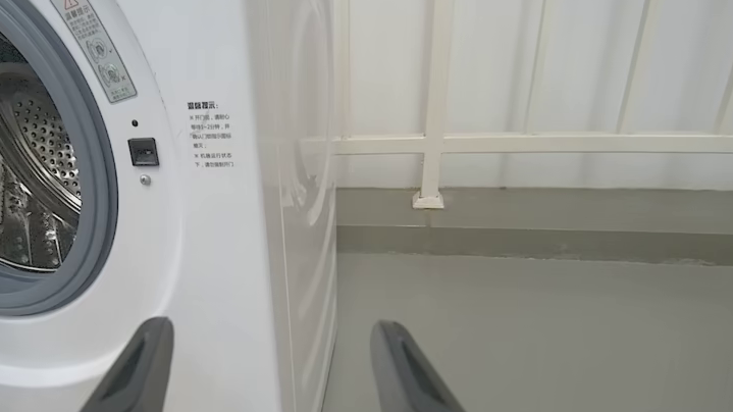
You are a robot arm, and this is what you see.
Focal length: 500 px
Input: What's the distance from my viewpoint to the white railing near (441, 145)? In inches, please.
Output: 47.8
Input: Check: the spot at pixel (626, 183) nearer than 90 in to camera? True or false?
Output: true
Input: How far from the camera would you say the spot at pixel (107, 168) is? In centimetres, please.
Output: 36.8
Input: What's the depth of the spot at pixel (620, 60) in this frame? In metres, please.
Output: 1.171
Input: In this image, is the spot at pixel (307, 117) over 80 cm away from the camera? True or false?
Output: false
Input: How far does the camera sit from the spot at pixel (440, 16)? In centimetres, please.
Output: 110.8
